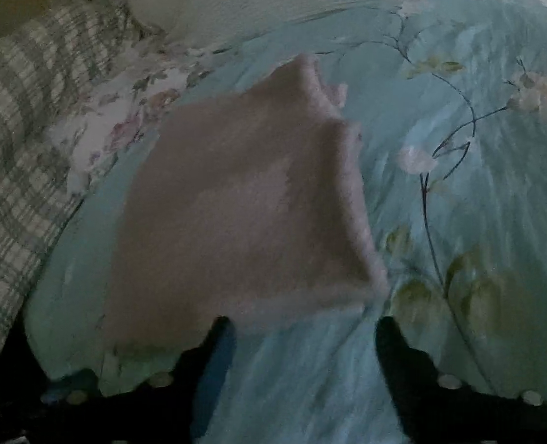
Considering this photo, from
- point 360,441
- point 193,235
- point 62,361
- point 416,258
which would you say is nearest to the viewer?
point 360,441

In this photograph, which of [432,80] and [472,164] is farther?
[432,80]

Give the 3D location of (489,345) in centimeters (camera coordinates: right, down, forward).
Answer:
(9.8, 5.5, 10.3)

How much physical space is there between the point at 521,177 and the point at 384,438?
18.0cm

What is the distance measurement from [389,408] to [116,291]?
0.22 metres

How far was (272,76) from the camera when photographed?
0.29 m

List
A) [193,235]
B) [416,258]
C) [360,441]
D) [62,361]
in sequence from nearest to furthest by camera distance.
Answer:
[360,441]
[416,258]
[193,235]
[62,361]

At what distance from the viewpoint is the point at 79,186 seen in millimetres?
538

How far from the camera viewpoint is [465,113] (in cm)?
21.7

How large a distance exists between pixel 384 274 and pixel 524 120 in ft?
0.64

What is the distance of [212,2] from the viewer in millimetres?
509

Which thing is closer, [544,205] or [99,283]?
[544,205]

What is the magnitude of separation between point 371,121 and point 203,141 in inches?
6.05

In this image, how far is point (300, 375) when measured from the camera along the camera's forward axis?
145 millimetres

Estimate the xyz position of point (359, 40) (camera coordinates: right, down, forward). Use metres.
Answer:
(0.111, -0.257, 0.356)

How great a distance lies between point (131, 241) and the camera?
9.47 inches

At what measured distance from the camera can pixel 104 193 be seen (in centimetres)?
49.1

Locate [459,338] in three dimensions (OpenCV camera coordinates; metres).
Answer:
(0.089, 0.055, 0.117)

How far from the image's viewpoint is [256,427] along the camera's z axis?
13.3cm

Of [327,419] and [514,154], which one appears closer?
[327,419]

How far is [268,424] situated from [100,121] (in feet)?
2.08

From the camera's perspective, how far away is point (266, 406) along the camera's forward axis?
0.459 feet

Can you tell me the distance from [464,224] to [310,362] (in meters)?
0.12
